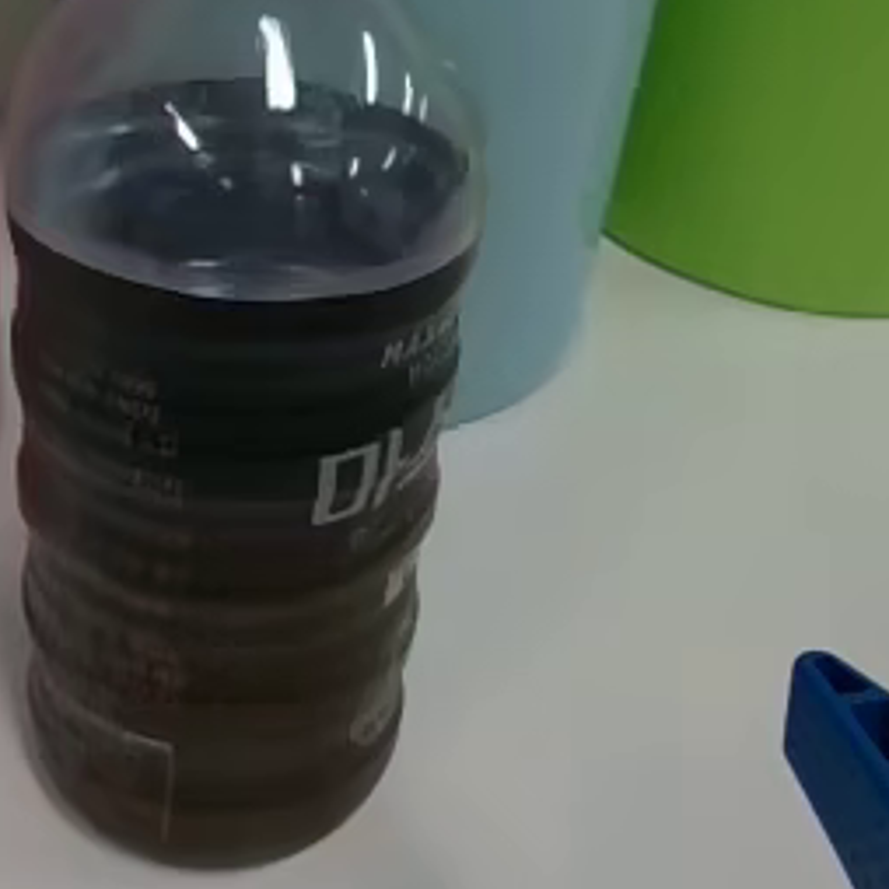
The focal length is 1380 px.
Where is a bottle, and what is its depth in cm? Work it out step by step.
Location: (239, 222)
Opposite edges: (19, 276), (463, 276)
Apparent size = 463 − 19 = 444 px
Real size ≈ 6.0 cm
Distance = focal length × real size ÷ apparent size = 1380 × 6.0 ÷ 444 = 18.6 cm
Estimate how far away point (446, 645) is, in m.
0.286
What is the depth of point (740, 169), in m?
0.393
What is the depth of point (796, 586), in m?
0.307
